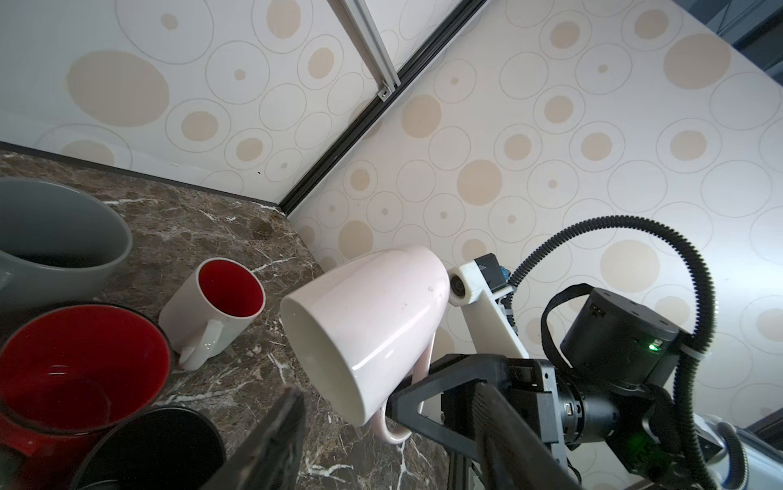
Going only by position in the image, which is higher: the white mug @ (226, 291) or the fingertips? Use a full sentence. The white mug @ (226, 291) is higher in the image.
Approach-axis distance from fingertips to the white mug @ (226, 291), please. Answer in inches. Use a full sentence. Projected onto the approach axis, the distance from the fingertips to the white mug @ (226, 291) comes to 9.5 inches.
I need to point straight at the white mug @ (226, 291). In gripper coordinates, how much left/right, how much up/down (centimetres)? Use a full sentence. The in-plane displacement from the gripper axis to the white mug @ (226, 291) amounts to 21.0 centimetres to the left and 12.6 centimetres down.
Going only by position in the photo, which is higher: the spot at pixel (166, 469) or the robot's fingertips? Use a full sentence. In the photo, the robot's fingertips appear higher than the spot at pixel (166, 469).
